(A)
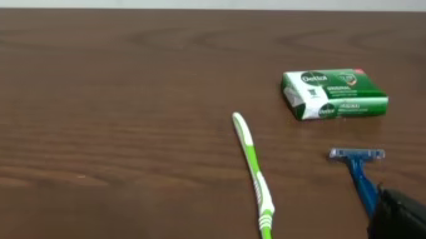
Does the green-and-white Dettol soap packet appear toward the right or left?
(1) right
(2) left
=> (1)
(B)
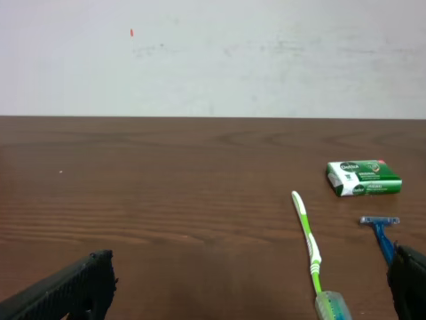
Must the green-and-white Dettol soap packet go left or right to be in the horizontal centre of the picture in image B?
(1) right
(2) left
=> (2)
